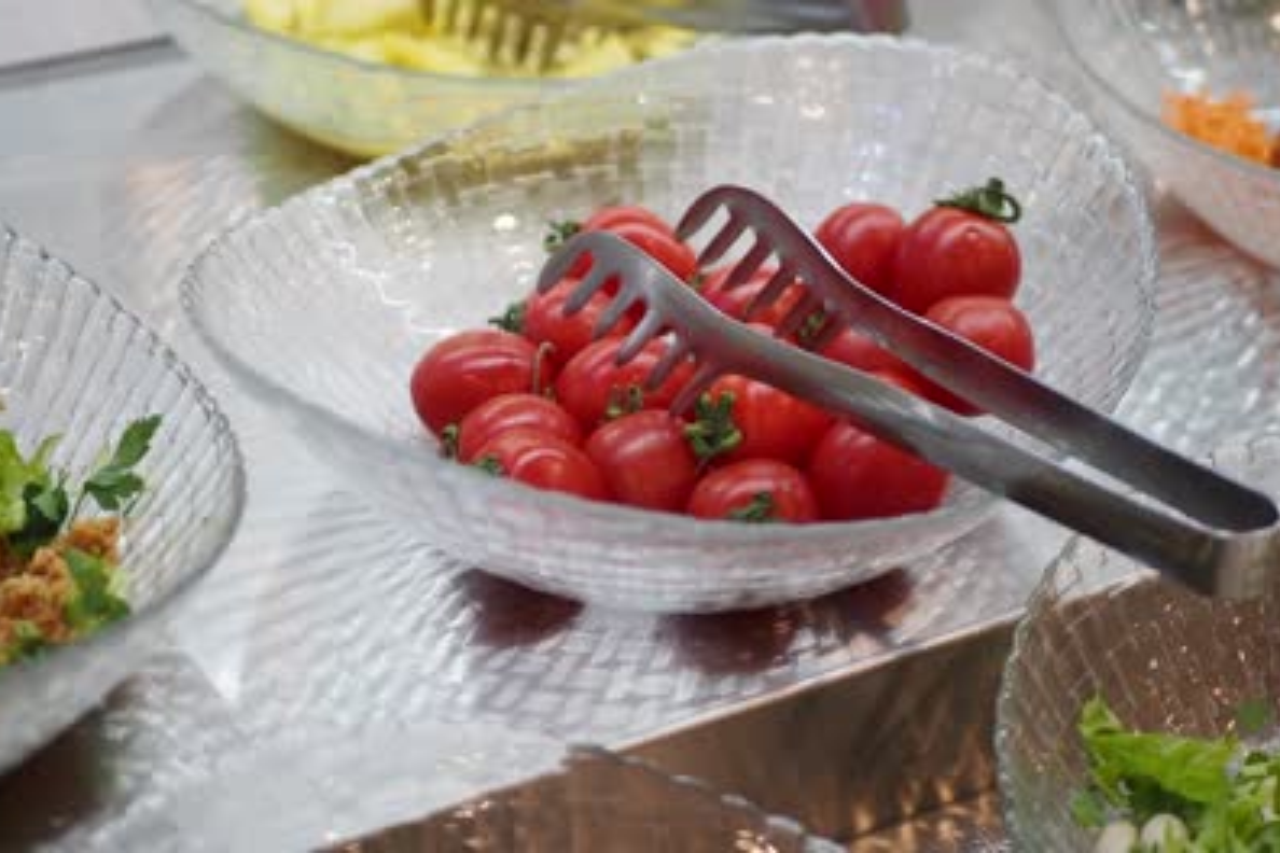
Taking depth into account, the cherry tomato at <473, 373> and the stainless steel tong at <1116, 518> are 18.9 cm apart.
The stainless steel tong at <1116, 518> appears at a camera distance of 83.6 cm.
The range from the camera to the cherry tomato at <473, 373> is 95.2 cm.
The camera is separated from pixel <796, 657> by 92.0 cm.
Pixel <796, 657> and pixel <334, 30> are 29.8 cm apart.
